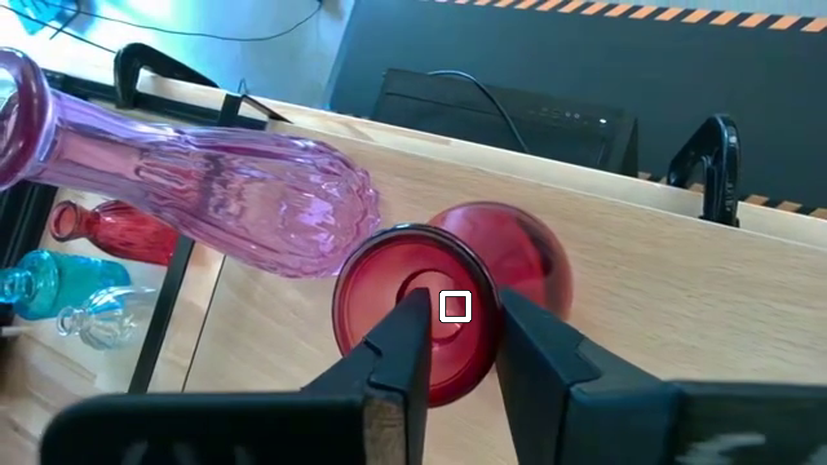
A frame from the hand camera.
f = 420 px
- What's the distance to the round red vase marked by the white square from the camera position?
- It's roughly 10.2 centimetres from the lens.
